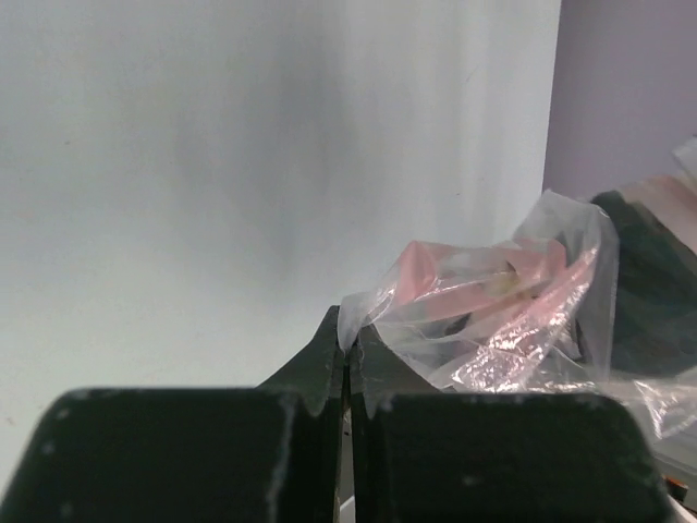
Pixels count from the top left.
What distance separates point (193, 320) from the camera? 31.5 centimeters
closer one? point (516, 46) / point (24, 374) point (24, 374)
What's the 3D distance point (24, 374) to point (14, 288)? 5.2 centimeters
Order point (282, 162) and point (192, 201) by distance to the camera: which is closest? point (192, 201)
